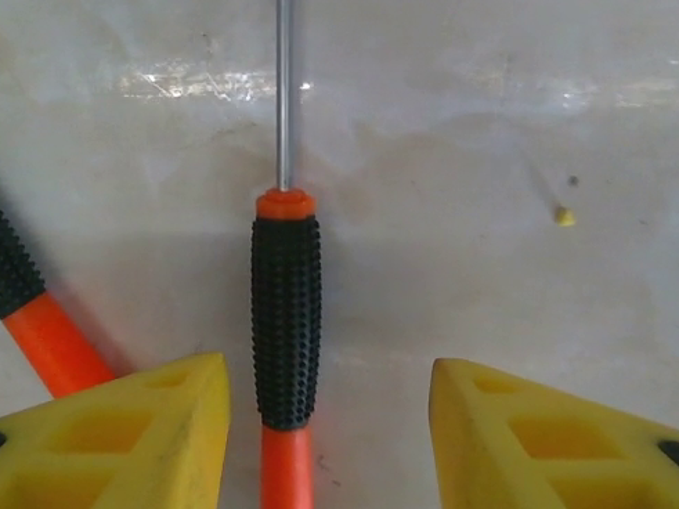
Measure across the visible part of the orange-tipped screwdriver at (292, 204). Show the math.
Physical size ~ 1.1 cm
Edges: (256, 204), (314, 204)
Apparent size = 314 - 256 = 58 px
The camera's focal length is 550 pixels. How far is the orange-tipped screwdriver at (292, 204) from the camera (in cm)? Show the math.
Depth = focal length * physical size / apparent size = 550 * 1.1 / 58 = 10.4 cm
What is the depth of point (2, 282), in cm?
10.2
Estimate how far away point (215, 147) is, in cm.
10.5
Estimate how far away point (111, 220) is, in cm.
11.0
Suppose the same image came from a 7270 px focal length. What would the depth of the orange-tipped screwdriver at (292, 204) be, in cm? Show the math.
Depth = focal length * physical size / apparent size = 7270 * 1.1 / 58 = 137.9 cm
